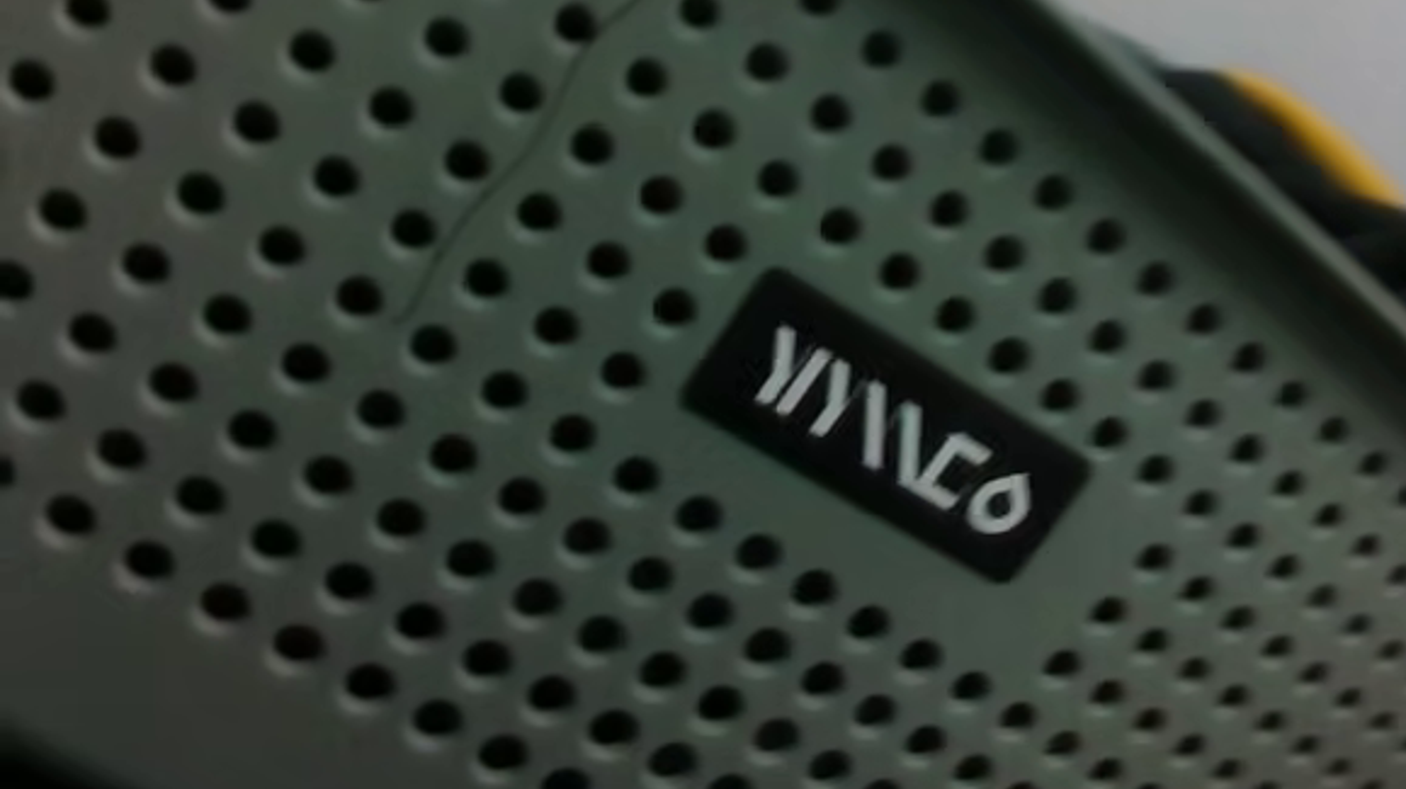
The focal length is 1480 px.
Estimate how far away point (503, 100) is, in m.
0.163
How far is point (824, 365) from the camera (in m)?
0.180
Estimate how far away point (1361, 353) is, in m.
0.203
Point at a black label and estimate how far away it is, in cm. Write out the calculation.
Pixel: (807, 382)
Edges: (846, 497), (929, 363)
Size in the image = sqrt((929 - 846)^2 + (497 - 363)^2) = 158 px
True size ≈ 2.0 cm
Distance from the camera = focal length * true size / size in the image = 1480 * 2.0 / 158 = 18.7 cm
